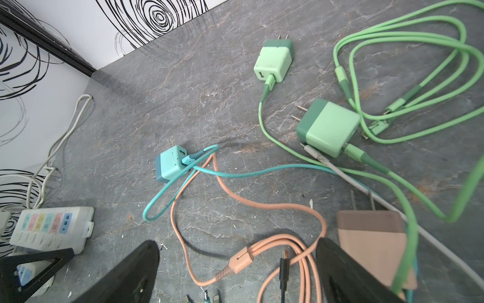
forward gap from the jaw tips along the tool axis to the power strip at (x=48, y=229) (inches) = 6.5
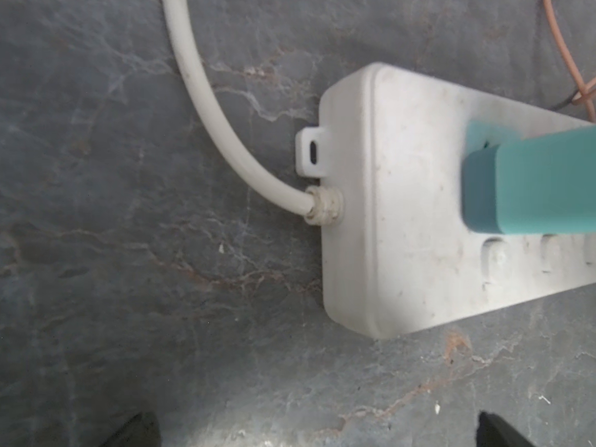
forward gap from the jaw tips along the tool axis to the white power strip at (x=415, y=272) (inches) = 1.1
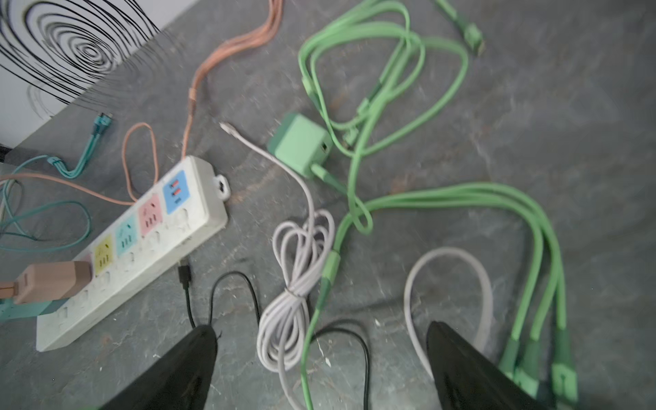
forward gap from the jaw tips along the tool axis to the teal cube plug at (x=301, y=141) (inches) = 5.2
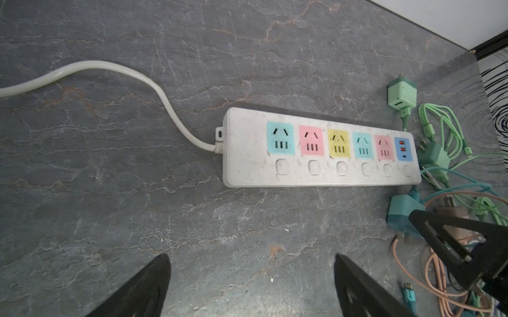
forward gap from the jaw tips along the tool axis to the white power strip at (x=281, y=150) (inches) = 4.7
